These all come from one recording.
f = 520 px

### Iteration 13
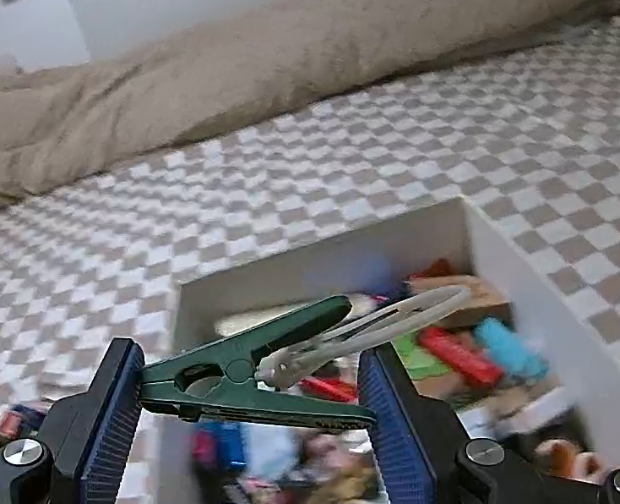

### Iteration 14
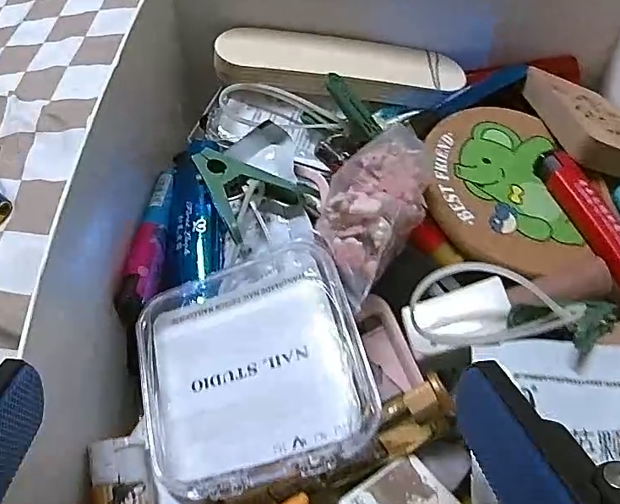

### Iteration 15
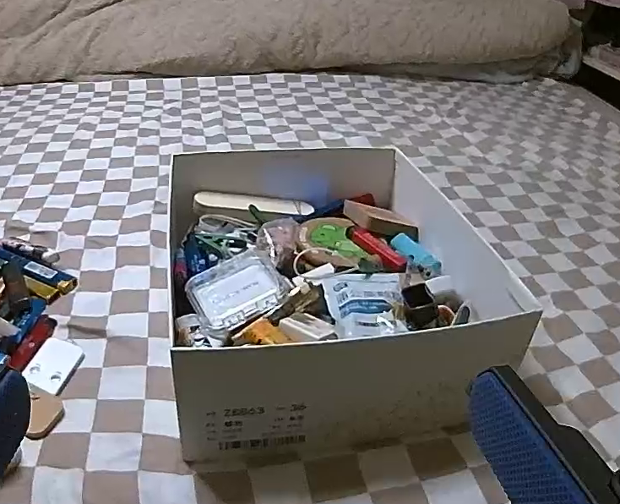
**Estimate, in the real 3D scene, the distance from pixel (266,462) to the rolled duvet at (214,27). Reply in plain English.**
I'd say 104.2 cm.

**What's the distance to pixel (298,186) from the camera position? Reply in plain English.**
It's about 59.5 cm away.

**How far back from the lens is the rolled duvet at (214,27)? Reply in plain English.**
I'd estimate 112.6 cm.

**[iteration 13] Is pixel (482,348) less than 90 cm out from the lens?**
Yes

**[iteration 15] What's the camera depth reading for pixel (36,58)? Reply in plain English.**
Its depth is about 105.8 cm.

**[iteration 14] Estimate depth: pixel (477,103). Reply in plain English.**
I'd estimate 24.7 cm.

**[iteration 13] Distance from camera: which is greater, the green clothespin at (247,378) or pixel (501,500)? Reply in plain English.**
The green clothespin at (247,378), it's more distant.

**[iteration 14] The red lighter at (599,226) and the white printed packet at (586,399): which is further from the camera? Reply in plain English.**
That would be the red lighter.

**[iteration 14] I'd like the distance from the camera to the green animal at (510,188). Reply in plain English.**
21.7 cm.

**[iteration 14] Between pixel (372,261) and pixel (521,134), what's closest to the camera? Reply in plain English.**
Looks like pixel (372,261).

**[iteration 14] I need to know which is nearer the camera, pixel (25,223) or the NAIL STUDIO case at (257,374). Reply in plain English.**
Closer: the NAIL STUDIO case at (257,374)

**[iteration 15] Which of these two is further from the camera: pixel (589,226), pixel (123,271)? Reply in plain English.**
Pixel (589,226).

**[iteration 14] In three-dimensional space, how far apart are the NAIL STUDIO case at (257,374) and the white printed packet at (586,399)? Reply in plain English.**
The distance is about 10.8 cm.

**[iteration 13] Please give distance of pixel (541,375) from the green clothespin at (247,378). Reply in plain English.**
Roughly 25.5 cm in a straight line.

